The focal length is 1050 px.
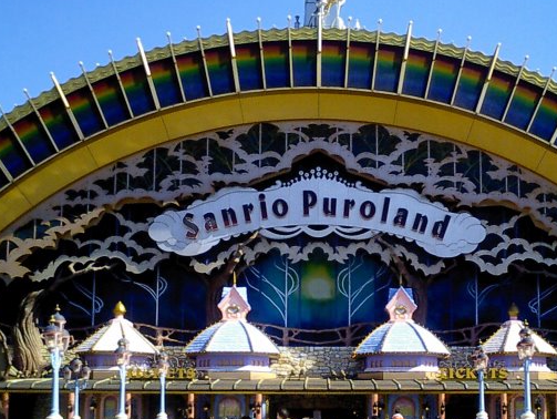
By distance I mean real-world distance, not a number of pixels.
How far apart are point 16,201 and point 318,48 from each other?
11880 millimetres

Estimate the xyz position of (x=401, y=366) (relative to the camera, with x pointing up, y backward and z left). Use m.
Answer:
(-5.53, -36.76, -4.33)

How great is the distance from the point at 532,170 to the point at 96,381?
1715 cm

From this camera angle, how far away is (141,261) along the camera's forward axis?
128 feet

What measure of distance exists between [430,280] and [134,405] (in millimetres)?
11985

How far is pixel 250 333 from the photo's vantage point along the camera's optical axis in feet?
124

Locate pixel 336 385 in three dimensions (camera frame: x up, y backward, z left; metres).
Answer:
(-6.05, -36.03, -1.98)

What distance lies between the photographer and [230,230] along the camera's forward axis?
3874 cm

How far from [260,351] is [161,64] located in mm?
10673

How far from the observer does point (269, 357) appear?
37493 mm

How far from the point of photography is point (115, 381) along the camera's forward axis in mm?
36633

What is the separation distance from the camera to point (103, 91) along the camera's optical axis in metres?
37.6

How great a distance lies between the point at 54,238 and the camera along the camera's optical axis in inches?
1488

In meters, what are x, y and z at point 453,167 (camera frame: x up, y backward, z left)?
(1.53, -38.42, -6.42)

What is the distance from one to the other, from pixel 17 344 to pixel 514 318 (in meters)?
18.2

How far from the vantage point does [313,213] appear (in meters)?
39.0

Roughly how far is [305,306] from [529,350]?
16.8 metres

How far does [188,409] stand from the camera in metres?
36.4
